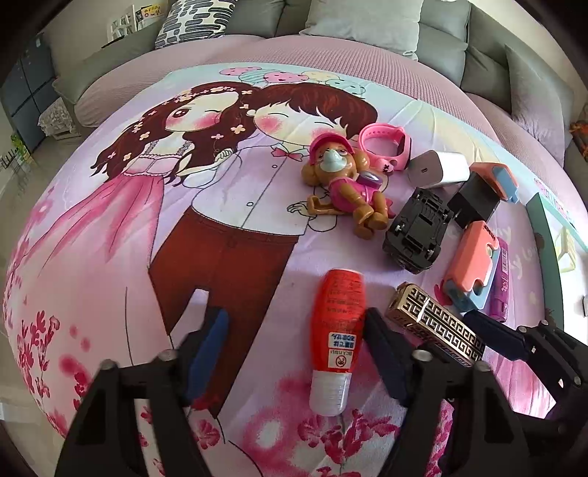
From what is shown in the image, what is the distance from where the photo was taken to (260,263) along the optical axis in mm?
130

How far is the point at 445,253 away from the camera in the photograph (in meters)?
0.140

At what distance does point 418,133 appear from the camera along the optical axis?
0.666ft

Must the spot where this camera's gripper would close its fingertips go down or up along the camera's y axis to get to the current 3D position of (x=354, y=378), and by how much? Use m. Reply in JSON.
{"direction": "down", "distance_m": 0.032}

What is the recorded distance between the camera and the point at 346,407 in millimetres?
96

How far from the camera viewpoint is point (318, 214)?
14.7cm

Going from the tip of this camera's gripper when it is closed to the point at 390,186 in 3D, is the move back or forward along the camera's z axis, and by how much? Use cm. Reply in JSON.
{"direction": "forward", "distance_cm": 3.6}

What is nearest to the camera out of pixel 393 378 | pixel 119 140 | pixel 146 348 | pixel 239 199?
pixel 393 378

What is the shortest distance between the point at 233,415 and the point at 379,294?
106 millimetres

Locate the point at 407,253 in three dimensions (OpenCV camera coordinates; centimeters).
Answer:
(6.3, 0.0, 11.4)

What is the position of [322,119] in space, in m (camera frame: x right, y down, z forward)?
(0.030, -0.133, 0.196)

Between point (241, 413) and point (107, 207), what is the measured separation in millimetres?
184

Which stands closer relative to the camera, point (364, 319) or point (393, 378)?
point (393, 378)

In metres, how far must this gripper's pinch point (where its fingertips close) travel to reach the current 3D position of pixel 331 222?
0.062

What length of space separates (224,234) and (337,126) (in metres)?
0.152

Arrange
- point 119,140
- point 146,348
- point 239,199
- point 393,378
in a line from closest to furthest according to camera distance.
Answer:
point 393,378 < point 146,348 < point 239,199 < point 119,140

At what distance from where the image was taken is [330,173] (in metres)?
0.139

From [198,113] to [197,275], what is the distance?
0.184 meters

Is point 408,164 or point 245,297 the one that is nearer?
point 245,297

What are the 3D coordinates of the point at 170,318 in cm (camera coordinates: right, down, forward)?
(-7.0, 3.7, 11.1)

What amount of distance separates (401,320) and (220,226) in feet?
0.403

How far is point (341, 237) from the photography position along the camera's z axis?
141 mm

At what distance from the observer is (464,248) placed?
0.123 m

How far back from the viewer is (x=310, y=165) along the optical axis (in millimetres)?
151

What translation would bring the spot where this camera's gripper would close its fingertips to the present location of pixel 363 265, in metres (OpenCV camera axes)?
(0.043, -0.027, 0.002)

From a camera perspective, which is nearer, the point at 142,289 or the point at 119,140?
the point at 142,289

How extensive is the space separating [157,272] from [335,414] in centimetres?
12.9
